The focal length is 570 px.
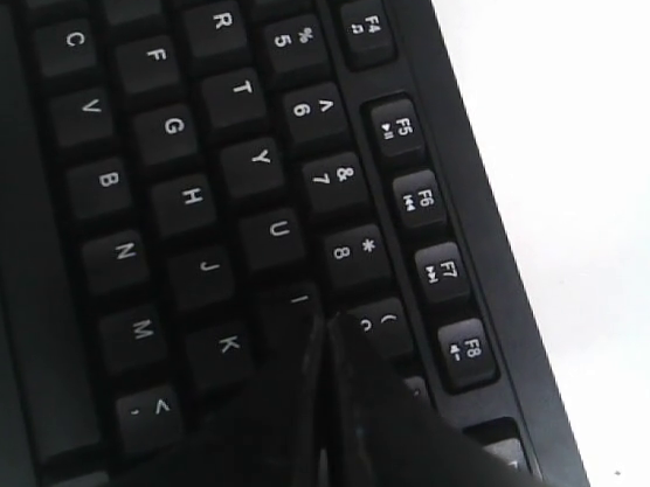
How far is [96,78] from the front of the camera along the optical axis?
0.15 metres

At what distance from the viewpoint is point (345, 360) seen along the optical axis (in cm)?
9.5

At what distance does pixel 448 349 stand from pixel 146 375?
0.239 ft

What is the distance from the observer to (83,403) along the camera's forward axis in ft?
0.45

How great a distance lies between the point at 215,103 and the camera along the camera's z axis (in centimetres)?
14.7

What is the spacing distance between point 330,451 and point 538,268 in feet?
0.29

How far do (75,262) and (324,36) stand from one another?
0.283 ft

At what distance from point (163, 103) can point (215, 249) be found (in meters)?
0.04

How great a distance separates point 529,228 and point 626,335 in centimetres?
3.9

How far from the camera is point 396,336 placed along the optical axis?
14.2 cm

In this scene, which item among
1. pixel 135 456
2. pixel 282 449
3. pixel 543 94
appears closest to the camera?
pixel 282 449

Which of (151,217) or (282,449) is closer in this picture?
(282,449)

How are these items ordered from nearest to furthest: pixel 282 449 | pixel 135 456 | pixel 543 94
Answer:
pixel 282 449, pixel 135 456, pixel 543 94

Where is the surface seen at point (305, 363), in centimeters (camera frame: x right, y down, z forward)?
(-0.3, 1.9, 9.3)

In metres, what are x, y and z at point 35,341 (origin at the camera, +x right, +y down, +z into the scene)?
(-0.070, 0.024, 0.140)

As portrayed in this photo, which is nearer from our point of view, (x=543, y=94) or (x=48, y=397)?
(x=48, y=397)

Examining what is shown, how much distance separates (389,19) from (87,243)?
0.319 ft

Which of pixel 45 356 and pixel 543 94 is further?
pixel 543 94

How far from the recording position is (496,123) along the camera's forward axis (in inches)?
6.63

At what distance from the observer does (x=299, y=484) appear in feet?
0.19

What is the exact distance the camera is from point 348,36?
0.491 ft

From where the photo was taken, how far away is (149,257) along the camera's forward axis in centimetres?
14.3

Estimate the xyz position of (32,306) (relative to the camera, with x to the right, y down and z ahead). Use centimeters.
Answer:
(-7.1, 1.5, 14.1)
